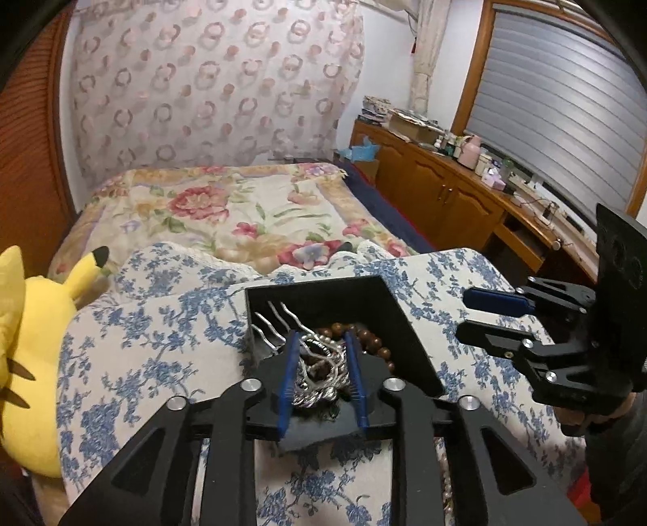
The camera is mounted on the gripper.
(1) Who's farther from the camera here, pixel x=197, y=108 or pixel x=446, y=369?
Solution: pixel x=197, y=108
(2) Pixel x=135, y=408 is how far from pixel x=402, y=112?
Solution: around 2018 mm
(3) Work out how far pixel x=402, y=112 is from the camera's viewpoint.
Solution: around 1485 mm
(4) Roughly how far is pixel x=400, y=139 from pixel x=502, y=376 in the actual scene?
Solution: around 1770 mm
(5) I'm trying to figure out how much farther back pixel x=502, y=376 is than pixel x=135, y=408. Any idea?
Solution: around 92 mm
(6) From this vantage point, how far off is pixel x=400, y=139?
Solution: around 1564 mm
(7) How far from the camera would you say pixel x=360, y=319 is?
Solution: around 255 mm
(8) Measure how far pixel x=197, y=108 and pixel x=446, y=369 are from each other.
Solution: around 1992 mm
